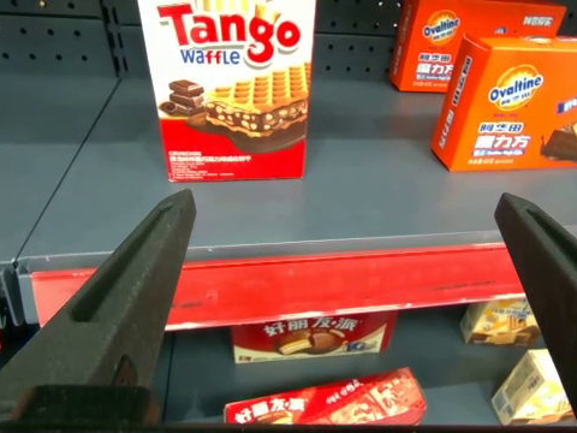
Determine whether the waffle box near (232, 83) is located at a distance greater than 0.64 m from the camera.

no

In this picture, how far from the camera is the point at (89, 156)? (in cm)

32.4 cm

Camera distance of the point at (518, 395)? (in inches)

22.3 in

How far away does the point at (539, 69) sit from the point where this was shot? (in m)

0.283 m

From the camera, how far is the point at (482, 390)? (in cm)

63.4 cm

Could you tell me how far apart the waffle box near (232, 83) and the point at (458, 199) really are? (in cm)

18.9 cm

